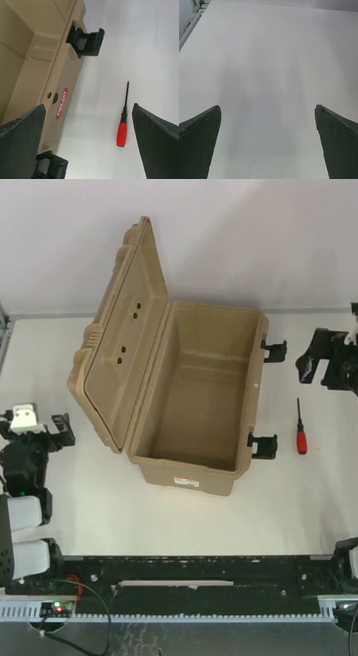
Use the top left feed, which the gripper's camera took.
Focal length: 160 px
Input: What's the z-distance of the screwdriver at (122, 122) from the camera? In centimetres, please.
Output: approximately 39.3cm
Input: Is the screwdriver at (122, 122) to the gripper's left or to its right?
Output: right
